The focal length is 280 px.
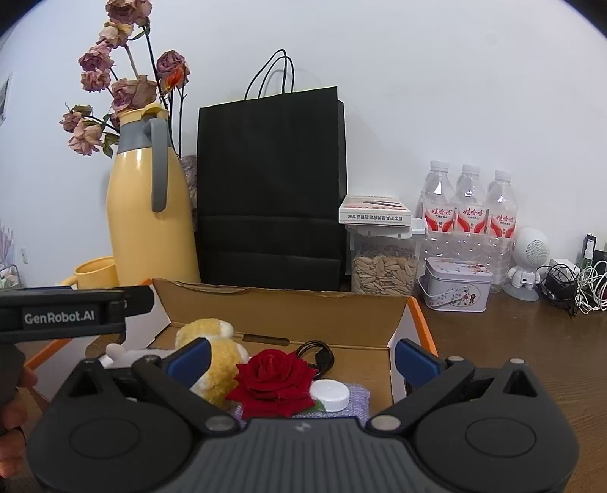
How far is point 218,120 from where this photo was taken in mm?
415

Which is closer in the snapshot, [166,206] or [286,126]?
[166,206]

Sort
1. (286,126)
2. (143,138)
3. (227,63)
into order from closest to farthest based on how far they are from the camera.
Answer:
(143,138), (286,126), (227,63)

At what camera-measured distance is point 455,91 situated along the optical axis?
1.271 ft

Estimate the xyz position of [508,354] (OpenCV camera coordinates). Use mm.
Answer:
(259, 103, 278)

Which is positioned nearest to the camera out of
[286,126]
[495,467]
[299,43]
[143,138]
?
[495,467]

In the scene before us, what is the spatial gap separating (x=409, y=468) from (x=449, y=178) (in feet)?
1.703

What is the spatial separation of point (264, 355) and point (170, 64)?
0.444 m

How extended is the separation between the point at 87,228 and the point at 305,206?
77.4cm

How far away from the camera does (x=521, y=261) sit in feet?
1.362

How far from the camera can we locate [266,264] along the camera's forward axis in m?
0.467

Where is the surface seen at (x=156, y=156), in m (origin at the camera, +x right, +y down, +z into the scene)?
(-0.182, -0.145, 0.291)

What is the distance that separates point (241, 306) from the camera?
12.83 inches

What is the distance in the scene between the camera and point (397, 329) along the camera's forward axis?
29.7 centimetres

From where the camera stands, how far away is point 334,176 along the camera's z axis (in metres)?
0.387

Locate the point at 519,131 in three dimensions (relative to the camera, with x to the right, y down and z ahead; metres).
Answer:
(0.417, -0.277, 0.374)

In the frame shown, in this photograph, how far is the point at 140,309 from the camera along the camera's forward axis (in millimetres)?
154

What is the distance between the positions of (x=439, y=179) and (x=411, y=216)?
153 millimetres

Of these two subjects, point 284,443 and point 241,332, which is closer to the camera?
point 284,443

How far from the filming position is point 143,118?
30.8cm

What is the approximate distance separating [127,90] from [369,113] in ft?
1.388

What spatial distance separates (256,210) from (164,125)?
0.205 meters

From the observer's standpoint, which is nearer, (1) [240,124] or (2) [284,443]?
(2) [284,443]
